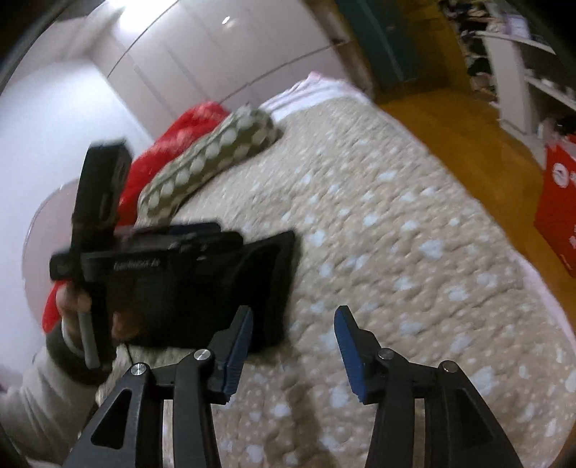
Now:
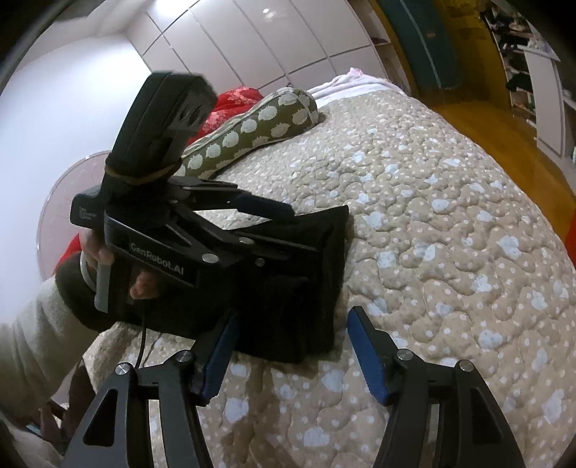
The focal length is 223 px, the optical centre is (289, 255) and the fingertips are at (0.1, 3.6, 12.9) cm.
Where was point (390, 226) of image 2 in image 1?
[329, 243]
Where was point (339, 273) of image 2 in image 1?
[289, 284]
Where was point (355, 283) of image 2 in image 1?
[301, 291]
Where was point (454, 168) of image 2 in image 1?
[388, 182]
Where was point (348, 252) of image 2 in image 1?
[296, 268]
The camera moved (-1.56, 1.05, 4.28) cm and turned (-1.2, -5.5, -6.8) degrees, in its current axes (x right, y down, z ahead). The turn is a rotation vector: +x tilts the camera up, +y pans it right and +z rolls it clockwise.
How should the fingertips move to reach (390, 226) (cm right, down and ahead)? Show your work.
In image 1: (329, 243)
Lens distortion: too large to triangulate
Depth by eye ≈ 13.8 cm
Right of the camera ≈ 6.8 cm
Down from the camera ≈ -2.0 cm
Offset = (right, down, depth) − fingertips = (6.8, -2.0, 13.8) − (0.1, 3.6, 12.9) = (6.7, -5.6, 0.9) cm
Between the fingers? no
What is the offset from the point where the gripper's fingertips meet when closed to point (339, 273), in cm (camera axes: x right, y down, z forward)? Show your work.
In image 1: (289, 284)
Lens distortion: small
Corrected for the turn = (289, 284) rotated by (1.2, 5.5, 6.8) degrees = (307, 280)
Disparity in x = 307 − 339 = -32 px
Pixels from centre = 307 − 289 = 18 px
Depth = (focal length × move right − pixels from centre × move ahead) / disparity = (223 × (-1.56) − 18 × 4.28) / (-32) = (-347.88 − 77.04) / (-32) = -424.92 / (-32) = 13.3 cm
Right of the camera = (x − centre x) × depth / focal length = (339 − 289) × 13.3 / 223 = 3.0 cm
Down from the camera = (y − centre y) × depth / focal length = (273 − 255) × 13.3 / 223 = 1.1 cm
Offset = (right, down, depth) − fingertips = (3.0, 1.1, 13.3) − (0.1, 3.6, 12.9) = (2.9, -2.5, 0.4) cm
Between the fingers? no
